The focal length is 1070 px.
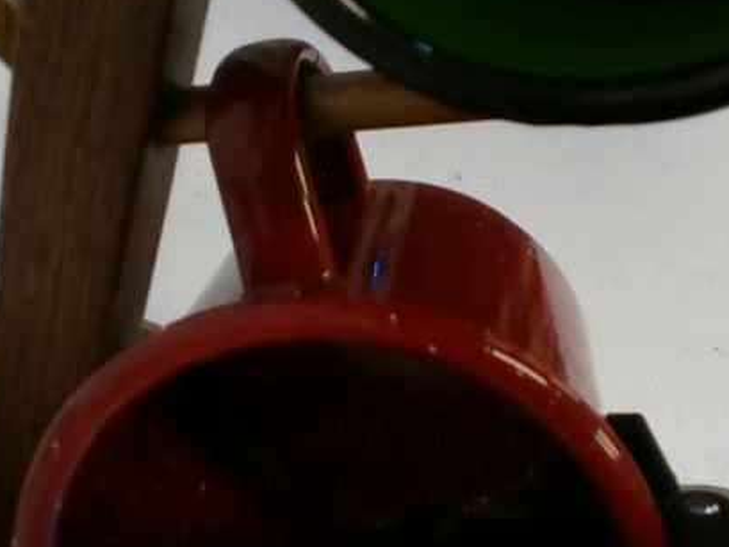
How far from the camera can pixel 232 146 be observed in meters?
0.145

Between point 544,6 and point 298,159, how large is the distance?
0.122 feet

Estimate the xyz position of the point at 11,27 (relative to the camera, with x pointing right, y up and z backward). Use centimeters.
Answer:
(-5.8, 4.0, -18.1)

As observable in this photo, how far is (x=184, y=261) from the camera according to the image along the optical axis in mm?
376

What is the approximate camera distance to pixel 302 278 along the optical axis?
0.454 feet

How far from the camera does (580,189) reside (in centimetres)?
47.8

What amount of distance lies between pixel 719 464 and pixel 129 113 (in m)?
0.260

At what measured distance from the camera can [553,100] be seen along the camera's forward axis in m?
0.120

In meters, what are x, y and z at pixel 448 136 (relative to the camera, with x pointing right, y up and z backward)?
(0.038, 0.062, -0.487)

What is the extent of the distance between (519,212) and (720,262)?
91 millimetres

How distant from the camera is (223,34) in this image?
505 mm

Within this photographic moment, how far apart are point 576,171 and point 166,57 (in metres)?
0.345

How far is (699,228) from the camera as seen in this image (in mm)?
476

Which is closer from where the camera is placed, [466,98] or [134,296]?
[466,98]

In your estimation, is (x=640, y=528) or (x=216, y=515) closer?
(x=640, y=528)

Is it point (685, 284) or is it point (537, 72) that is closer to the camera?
point (537, 72)

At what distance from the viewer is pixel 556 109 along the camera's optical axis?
0.121m
